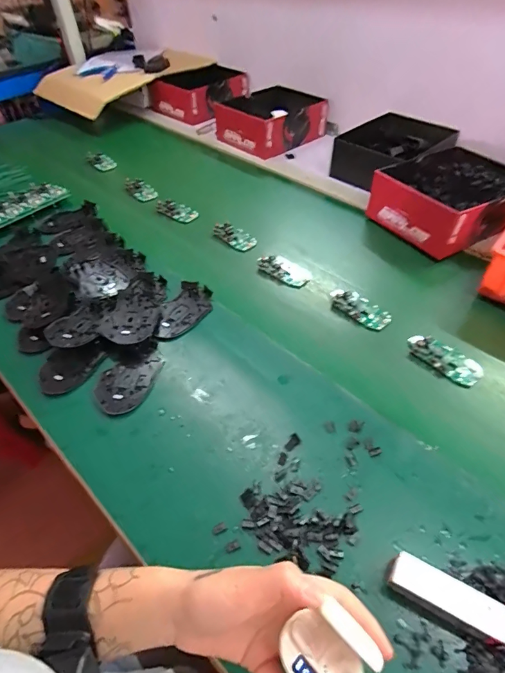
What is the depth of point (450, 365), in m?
0.530
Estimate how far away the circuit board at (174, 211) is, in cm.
81.3
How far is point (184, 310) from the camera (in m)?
0.595
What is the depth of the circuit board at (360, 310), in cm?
60.8
